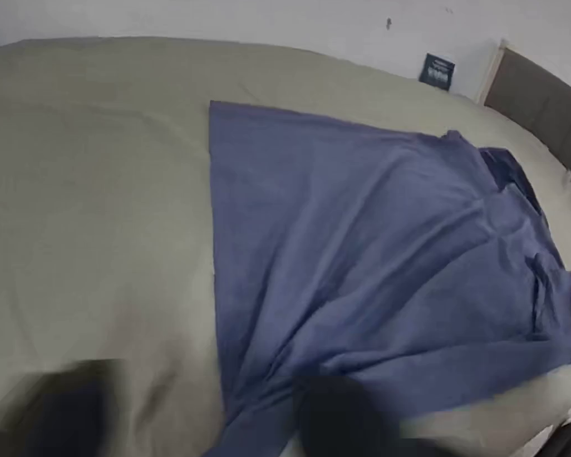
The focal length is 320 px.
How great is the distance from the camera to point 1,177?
253 millimetres

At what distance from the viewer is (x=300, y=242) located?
300mm

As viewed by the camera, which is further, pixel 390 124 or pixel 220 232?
pixel 390 124

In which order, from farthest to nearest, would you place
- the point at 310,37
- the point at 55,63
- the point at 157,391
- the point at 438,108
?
the point at 310,37, the point at 438,108, the point at 55,63, the point at 157,391

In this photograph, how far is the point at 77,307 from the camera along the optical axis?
0.194 metres

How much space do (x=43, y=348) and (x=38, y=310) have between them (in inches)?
1.33

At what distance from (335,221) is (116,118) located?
328mm

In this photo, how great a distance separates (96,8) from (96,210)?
1.006 meters

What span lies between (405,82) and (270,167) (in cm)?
98.6

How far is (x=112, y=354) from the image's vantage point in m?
0.180

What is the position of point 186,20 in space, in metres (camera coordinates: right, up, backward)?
(-0.297, 0.725, -0.901)

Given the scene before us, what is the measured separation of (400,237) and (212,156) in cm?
23.5

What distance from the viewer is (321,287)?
269 millimetres

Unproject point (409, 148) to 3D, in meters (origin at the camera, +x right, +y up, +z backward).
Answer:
(0.221, 0.136, -0.523)

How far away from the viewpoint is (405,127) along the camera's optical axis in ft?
2.074

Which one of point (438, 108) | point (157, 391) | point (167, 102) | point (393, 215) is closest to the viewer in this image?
point (157, 391)

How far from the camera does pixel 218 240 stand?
0.904 feet

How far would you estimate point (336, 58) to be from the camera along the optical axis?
3.571 feet

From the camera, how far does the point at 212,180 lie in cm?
33.2

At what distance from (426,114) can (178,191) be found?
2.398ft

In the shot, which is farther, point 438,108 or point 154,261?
point 438,108

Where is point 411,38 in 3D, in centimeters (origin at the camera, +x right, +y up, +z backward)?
(56.1, 75.8, -111.0)

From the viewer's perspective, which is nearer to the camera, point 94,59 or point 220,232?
point 220,232
